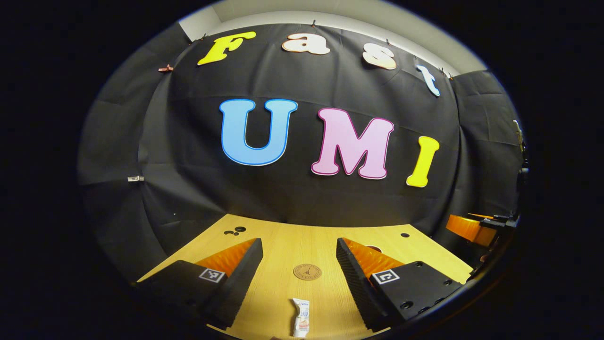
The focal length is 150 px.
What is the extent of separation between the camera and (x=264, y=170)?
0.615 meters

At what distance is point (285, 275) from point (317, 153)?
522mm

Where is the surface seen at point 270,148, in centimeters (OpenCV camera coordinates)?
(-12.7, -11.0, 58.1)

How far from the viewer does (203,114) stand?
535mm

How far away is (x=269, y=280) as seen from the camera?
32.4 cm

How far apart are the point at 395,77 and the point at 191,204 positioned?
1.276 meters

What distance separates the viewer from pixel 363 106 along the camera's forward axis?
58.2 centimetres

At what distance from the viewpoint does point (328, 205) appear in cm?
65.9

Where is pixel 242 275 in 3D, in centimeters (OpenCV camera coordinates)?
(-4.6, 8.9, 8.3)

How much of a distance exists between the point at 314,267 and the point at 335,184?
1.281ft

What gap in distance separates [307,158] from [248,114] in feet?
1.069

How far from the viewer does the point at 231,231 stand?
55.5 cm

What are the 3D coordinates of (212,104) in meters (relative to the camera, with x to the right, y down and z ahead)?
(-0.410, -0.354, 0.535)

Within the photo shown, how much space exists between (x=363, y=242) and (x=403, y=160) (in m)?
0.477

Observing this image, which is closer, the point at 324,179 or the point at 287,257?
the point at 287,257

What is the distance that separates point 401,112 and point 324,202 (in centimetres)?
63.2

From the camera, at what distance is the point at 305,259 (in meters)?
0.451

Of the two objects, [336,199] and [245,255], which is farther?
[336,199]

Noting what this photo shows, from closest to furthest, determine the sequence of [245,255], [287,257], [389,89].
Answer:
1. [245,255]
2. [287,257]
3. [389,89]

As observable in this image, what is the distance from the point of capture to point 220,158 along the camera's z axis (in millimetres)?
575

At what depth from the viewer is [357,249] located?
0.400 feet

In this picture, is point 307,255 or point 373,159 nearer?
point 307,255

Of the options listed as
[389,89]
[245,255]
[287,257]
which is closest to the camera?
[245,255]
